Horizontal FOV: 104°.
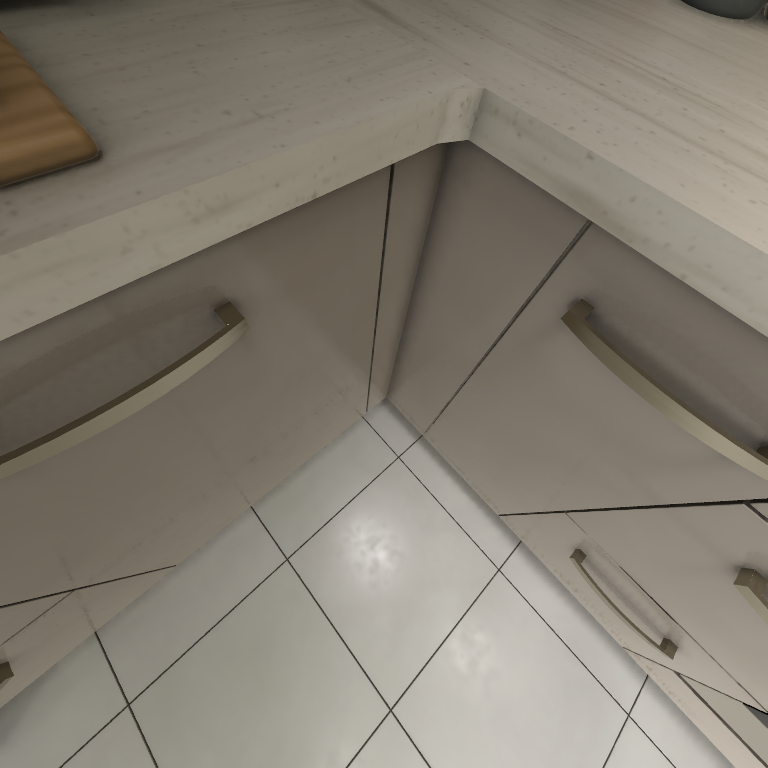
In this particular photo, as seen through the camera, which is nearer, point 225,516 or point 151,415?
point 151,415

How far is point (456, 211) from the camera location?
35.9 cm

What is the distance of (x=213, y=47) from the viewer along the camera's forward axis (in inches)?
9.43

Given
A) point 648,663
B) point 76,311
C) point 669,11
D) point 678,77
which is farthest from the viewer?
point 648,663

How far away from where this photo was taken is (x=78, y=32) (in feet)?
0.756

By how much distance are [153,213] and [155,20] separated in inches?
9.15

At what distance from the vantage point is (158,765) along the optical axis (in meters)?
0.682

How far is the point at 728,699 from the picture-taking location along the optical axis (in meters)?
0.527

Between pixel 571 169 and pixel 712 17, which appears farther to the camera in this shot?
pixel 712 17

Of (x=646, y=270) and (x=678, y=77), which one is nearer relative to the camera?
(x=646, y=270)

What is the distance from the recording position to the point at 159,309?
229 millimetres

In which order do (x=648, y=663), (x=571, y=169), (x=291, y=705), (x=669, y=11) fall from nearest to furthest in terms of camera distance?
(x=571, y=169) < (x=669, y=11) < (x=648, y=663) < (x=291, y=705)

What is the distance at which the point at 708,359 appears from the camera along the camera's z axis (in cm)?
25.8

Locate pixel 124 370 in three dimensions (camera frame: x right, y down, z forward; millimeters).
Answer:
(-213, -11, 246)

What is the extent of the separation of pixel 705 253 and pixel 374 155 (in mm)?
252

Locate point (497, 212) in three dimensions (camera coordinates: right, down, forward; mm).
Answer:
(122, -184, 322)

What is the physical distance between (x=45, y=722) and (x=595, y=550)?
127.8 centimetres

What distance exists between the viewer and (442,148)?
315mm

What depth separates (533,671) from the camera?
813 millimetres

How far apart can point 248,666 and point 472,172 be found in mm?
1134

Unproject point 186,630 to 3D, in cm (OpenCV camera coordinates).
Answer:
(-51.6, 64.4, 78.5)

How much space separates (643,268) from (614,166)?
0.087m

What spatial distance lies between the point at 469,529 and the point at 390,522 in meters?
0.251
